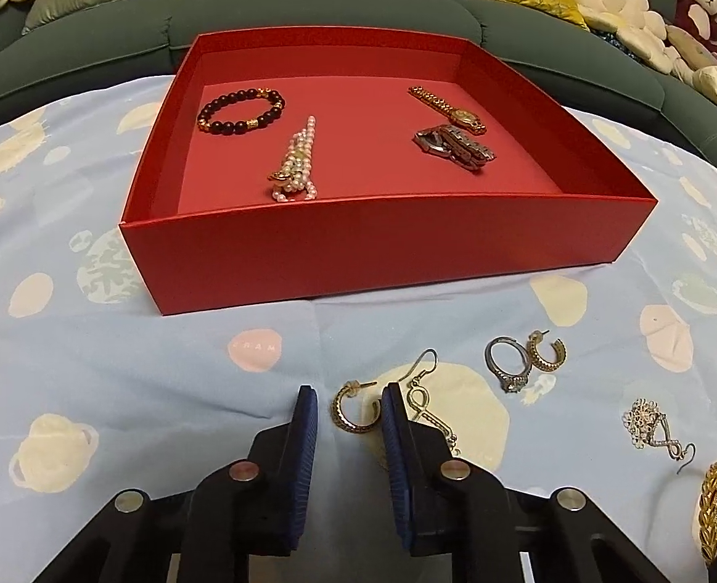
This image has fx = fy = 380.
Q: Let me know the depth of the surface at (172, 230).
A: 105 millimetres
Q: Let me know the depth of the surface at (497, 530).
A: 57 millimetres
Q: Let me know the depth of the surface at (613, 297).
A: 174 millimetres
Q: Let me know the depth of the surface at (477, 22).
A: 722 millimetres
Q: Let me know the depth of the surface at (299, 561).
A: 93 millimetres
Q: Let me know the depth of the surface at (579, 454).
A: 121 millimetres
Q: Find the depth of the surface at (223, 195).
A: 184 millimetres
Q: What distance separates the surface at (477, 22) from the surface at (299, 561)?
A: 1011 millimetres
